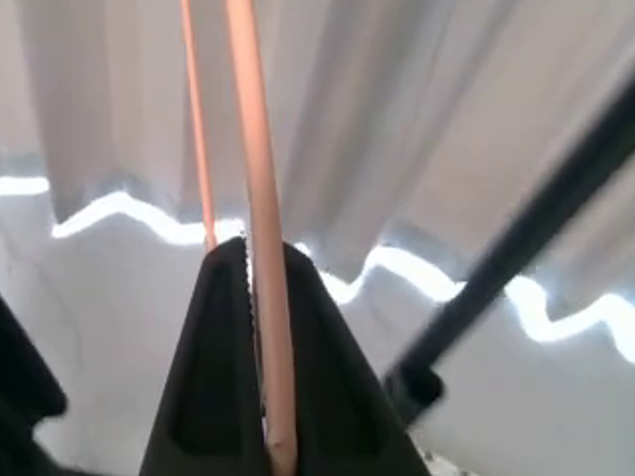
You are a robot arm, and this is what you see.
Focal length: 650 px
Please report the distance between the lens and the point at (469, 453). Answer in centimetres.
~120.5 cm
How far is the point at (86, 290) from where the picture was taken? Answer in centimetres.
~119.2 cm
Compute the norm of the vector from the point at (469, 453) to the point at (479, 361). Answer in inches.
~7.2 in
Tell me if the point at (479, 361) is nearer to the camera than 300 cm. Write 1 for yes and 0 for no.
1
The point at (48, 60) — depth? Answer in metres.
~0.976 m
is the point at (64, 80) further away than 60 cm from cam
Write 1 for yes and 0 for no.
1
